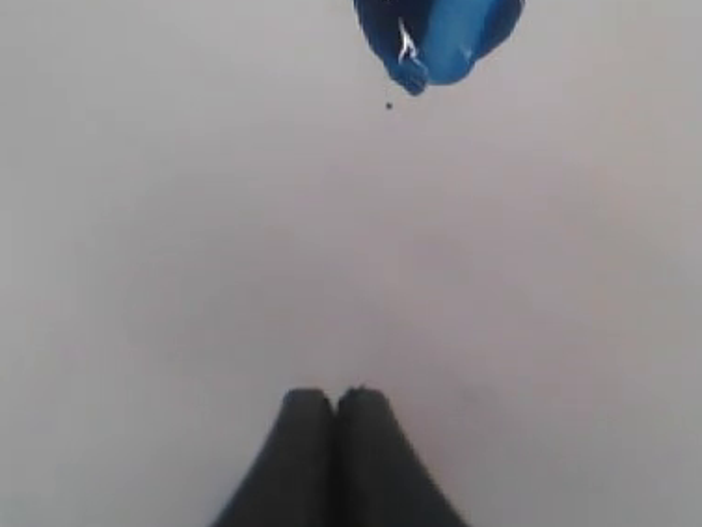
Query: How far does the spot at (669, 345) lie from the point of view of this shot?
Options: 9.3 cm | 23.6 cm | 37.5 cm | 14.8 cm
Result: 14.8 cm
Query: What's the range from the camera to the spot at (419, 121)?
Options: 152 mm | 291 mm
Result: 152 mm
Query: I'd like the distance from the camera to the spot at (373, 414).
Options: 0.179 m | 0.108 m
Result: 0.108 m
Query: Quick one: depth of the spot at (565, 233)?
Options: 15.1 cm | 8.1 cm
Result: 15.1 cm
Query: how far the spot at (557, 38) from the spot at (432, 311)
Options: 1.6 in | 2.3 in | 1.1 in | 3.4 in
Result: 2.3 in
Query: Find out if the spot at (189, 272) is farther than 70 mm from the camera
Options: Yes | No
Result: Yes
